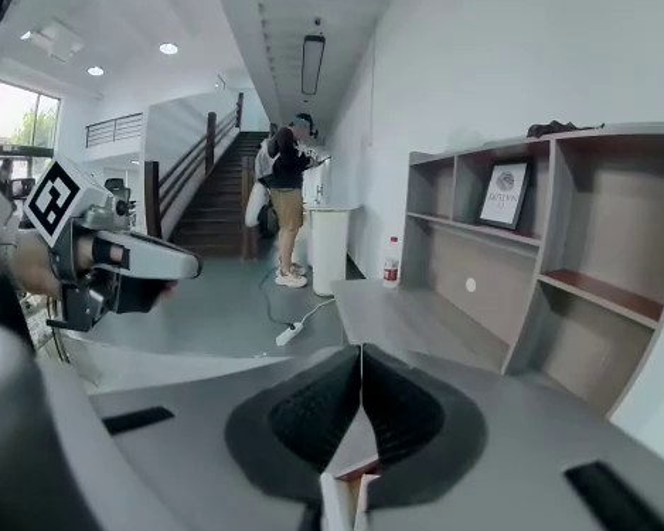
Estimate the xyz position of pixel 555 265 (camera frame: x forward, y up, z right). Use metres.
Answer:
(0.304, -0.013, 0.465)

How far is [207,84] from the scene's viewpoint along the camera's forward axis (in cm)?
404.5

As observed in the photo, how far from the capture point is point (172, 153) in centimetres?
265.7

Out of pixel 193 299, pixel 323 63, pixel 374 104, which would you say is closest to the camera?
pixel 374 104

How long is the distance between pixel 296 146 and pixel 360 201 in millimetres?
773

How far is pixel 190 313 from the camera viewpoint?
4.745 ft

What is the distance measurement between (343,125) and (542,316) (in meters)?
3.015

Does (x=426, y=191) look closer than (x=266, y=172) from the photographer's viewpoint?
Yes

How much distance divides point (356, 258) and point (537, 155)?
1.960m

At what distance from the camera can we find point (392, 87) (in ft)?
3.537

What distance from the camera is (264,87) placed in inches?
92.51

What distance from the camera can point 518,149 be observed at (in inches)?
13.22

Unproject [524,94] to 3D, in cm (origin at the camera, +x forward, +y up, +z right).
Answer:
(32.1, 45.8, 50.8)

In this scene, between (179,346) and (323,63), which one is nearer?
(179,346)

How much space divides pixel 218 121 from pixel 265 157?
150.12 inches

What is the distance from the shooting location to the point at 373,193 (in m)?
1.612

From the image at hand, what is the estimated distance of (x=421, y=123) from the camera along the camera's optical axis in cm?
84.8

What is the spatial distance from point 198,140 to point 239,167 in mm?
978

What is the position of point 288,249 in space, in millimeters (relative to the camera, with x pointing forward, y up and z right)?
(1918, 137, -398)

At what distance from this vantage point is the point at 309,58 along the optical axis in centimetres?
150.7

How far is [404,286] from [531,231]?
0.584 m

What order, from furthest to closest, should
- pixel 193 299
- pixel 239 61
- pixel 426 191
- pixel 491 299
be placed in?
pixel 239 61 > pixel 193 299 > pixel 426 191 > pixel 491 299

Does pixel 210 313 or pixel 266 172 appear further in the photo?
pixel 266 172
